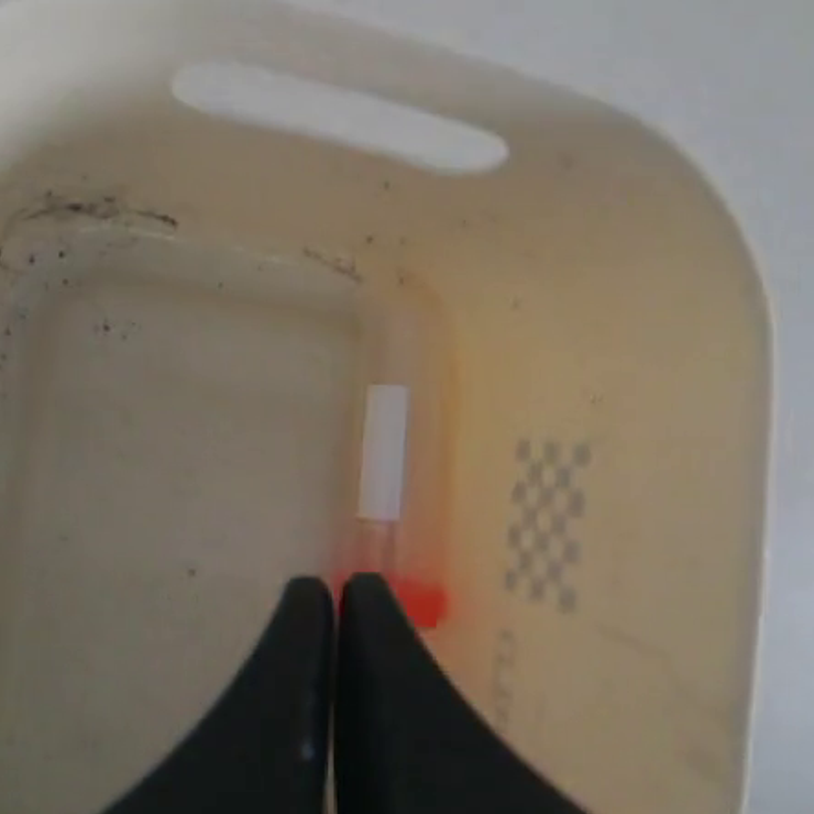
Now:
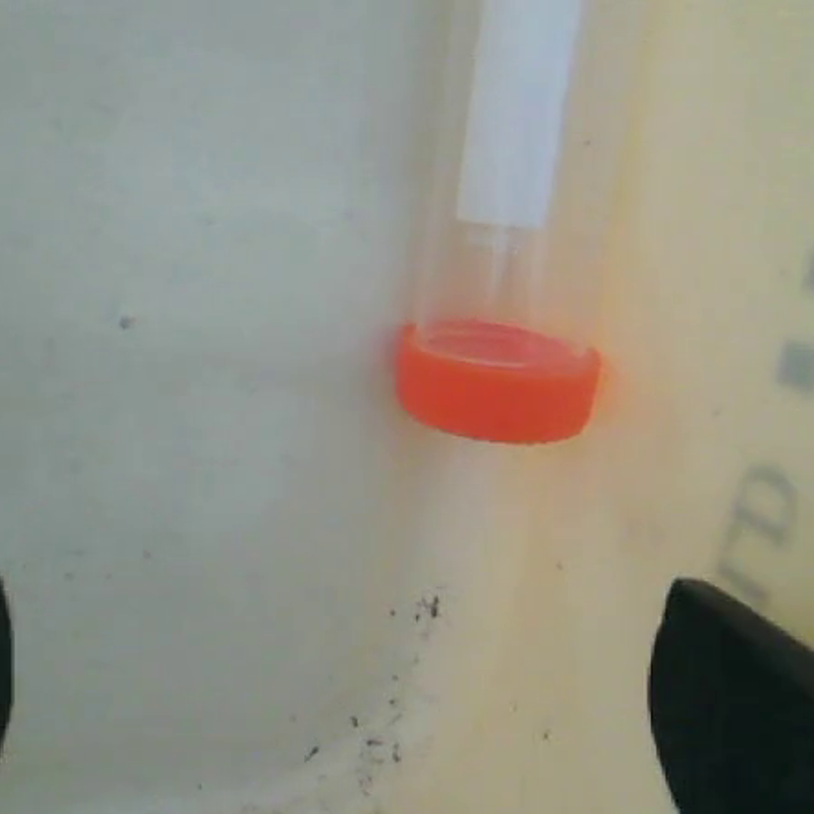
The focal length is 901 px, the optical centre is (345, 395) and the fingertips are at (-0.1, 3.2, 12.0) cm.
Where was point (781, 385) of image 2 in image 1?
[505, 590]
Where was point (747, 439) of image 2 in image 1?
[497, 617]
